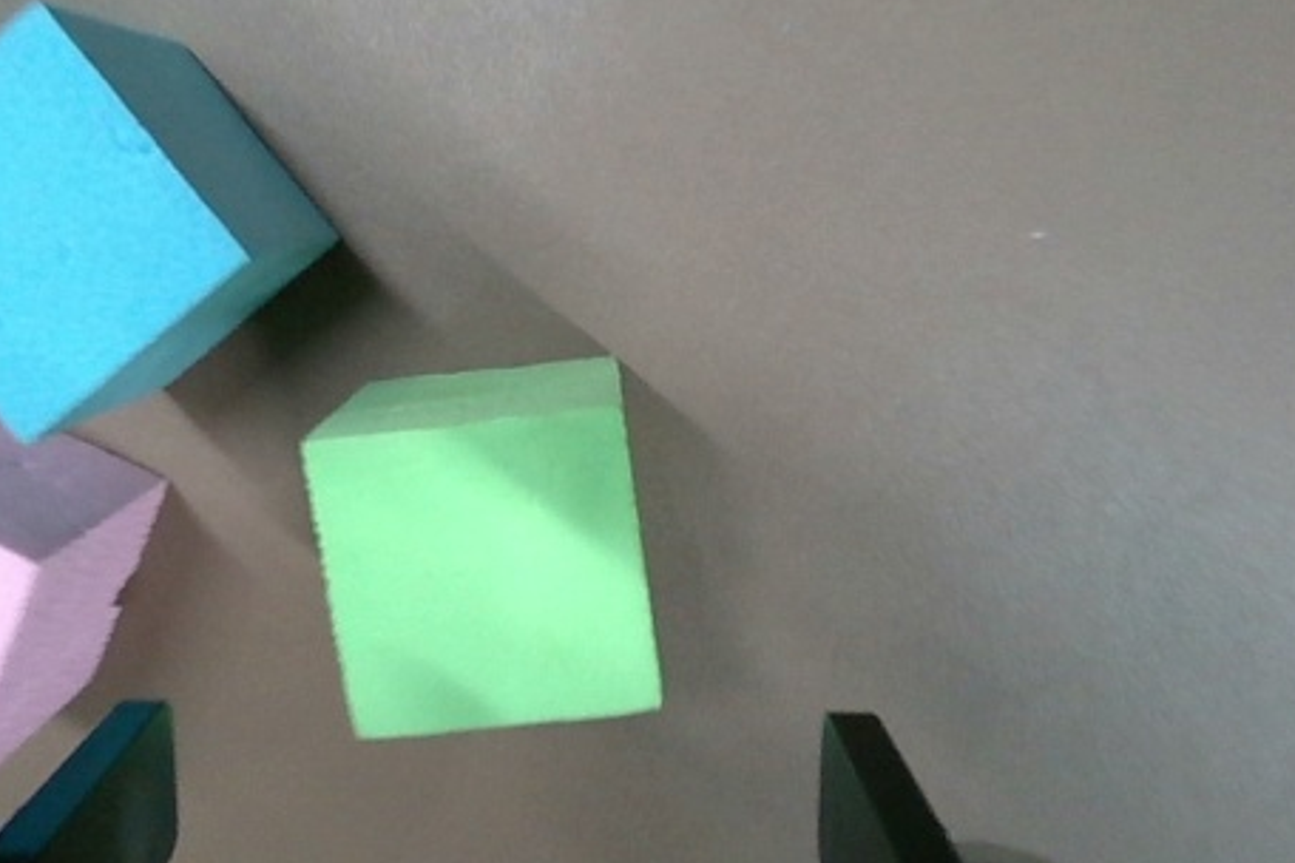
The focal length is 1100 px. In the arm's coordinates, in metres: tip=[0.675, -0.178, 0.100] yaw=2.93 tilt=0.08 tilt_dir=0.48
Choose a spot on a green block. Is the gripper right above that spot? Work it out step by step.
Green block: pixel (481, 549)
Going straight down, the gripper lands at: (528, 649)
Gap right in the image ≈ -0.008 m
Gap up in the image ≈ 0.020 m
Image right, in the arm's axes = (cos(yaw), sin(yaw)) = (cos(2.93), sin(2.93)) = (-0.978, 0.210)
Image up, in the arm's axes = (-sin(yaw), cos(yaw)) = (-0.210, -0.978)
Move = gap right * image right + gap up * image up = -0.008 * (-0.978, 0.210) + 0.020 * (-0.210, -0.978) = (0.004, -0.021) m
Target = tip + move = (0.675, -0.178) + (0.004, -0.021) = (0.679, -0.199) m
Distance to move = sqrt(0.004^2 + (-0.021)^2) = 0.021 m
Lined up (within 0.02 m)? 0.021 >= 0.02, so no
